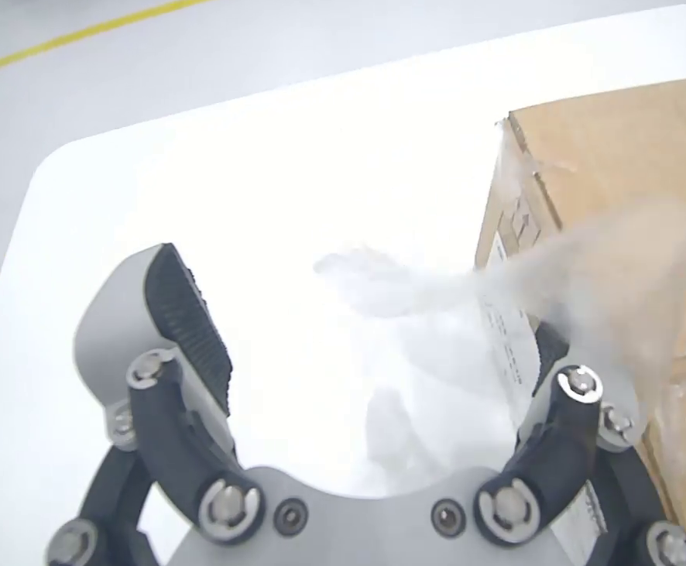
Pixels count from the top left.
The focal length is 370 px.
The depth of point (595, 191) is 13.2 cm.
Between point (169, 448) and point (440, 382), the more distant from the lens is point (440, 382).
Point (144, 444) is at a depth of 7.4 cm.
Between point (142, 205) and point (660, 183), the one closer to the camera is point (660, 183).
Relative to the camera, point (625, 425) sits at a depth of 7.8 cm.
